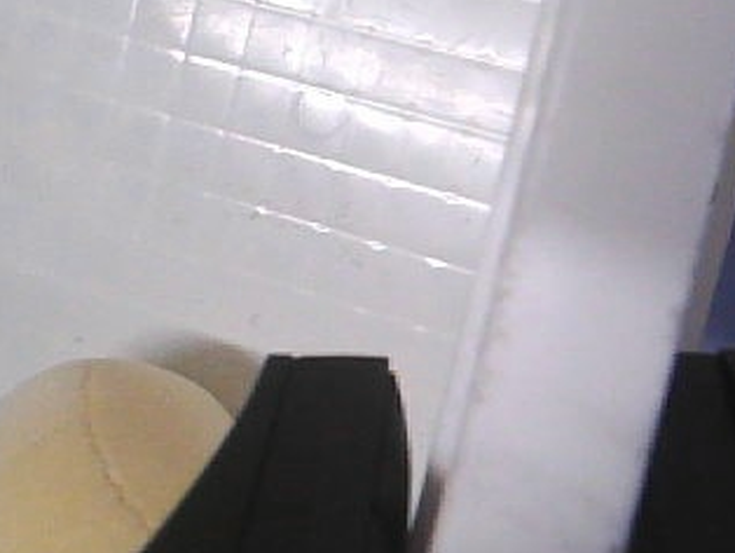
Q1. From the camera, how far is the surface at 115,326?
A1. around 34.9 cm

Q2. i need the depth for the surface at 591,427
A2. around 9.5 cm

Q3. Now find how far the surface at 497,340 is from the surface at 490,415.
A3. around 0.6 cm

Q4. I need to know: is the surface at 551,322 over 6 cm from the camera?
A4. yep

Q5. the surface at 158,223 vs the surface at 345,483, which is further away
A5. the surface at 158,223

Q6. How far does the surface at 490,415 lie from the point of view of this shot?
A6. around 9.6 cm

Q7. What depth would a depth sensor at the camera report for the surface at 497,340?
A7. around 9.6 cm

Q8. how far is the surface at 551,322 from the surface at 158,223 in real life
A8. around 26.1 cm

